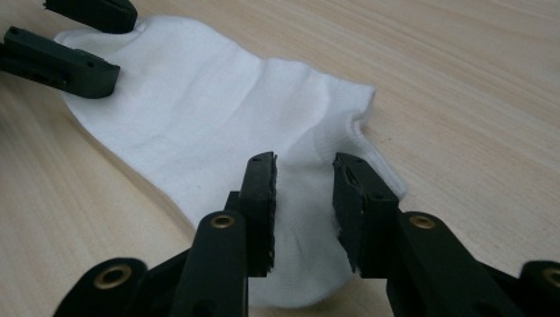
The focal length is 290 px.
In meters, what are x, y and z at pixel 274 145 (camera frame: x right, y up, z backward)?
(-0.002, 0.005, -0.111)

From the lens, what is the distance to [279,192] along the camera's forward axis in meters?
0.098

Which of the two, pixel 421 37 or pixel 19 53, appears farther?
pixel 421 37

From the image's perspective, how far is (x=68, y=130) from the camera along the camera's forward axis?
0.483 ft

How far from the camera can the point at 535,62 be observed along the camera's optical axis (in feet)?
0.445

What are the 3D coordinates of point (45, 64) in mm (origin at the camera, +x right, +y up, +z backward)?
(-99, 40, -121)

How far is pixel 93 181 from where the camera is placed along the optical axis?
0.433ft

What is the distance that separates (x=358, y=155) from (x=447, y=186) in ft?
0.144

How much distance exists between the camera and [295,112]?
115 mm

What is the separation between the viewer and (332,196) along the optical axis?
0.096 metres

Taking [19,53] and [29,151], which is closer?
[19,53]

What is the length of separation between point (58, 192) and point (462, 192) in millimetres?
175

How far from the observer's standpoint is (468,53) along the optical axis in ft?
0.467

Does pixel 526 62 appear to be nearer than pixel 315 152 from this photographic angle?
No

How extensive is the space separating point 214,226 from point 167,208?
61 millimetres

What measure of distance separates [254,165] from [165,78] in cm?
8.8

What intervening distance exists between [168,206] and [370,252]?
3.17 inches

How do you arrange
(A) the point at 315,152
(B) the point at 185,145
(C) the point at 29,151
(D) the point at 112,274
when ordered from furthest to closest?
(C) the point at 29,151 → (B) the point at 185,145 → (A) the point at 315,152 → (D) the point at 112,274

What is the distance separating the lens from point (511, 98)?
12.9 cm

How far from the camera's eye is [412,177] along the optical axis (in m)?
0.117

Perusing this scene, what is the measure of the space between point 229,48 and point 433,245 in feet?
0.433

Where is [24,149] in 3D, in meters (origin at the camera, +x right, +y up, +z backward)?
(-0.129, 0.004, -0.144)

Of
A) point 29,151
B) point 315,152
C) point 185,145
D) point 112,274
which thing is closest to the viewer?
point 112,274
